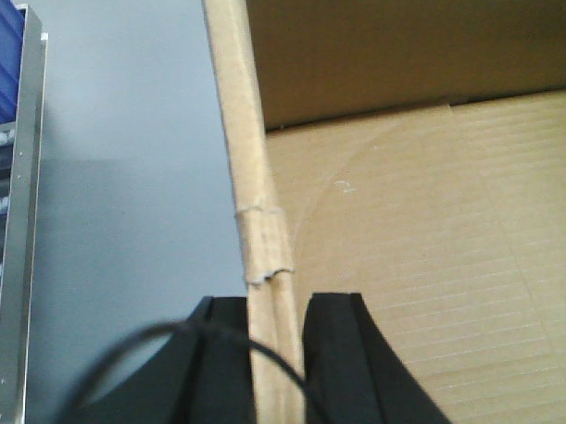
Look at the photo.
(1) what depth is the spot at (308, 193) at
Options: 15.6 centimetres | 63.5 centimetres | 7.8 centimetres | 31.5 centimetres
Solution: 31.5 centimetres
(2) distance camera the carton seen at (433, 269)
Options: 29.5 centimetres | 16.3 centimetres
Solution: 29.5 centimetres
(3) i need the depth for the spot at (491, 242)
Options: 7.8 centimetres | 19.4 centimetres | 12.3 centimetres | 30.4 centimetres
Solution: 30.4 centimetres
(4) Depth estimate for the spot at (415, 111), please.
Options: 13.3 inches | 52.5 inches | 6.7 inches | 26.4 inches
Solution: 13.3 inches
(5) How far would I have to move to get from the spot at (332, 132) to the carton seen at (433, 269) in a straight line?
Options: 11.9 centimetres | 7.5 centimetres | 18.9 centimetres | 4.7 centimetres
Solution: 11.9 centimetres
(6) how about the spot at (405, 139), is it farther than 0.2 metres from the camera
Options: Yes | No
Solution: Yes
